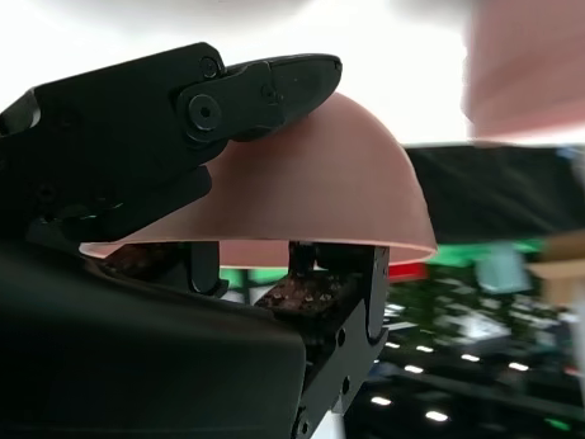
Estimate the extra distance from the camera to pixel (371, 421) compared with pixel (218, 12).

~488.6 centimetres

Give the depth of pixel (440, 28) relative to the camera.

~28.4 centimetres

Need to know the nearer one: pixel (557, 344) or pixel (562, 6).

pixel (562, 6)

